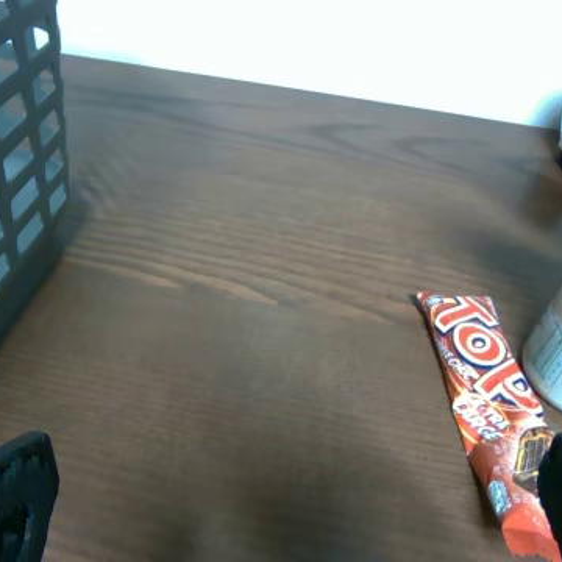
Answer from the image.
In this image, the red-orange snack packet sits on the gripper's right.
